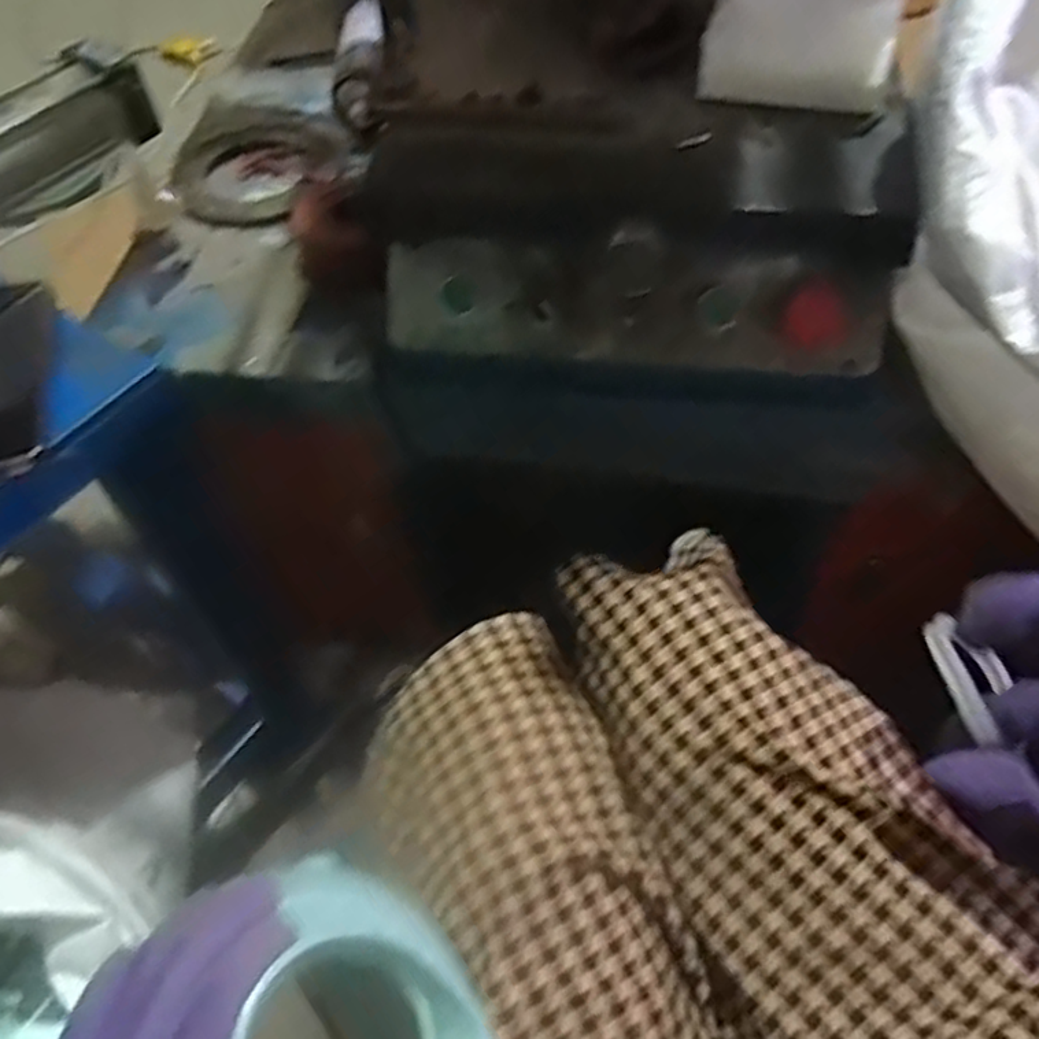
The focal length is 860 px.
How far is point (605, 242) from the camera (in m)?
0.533
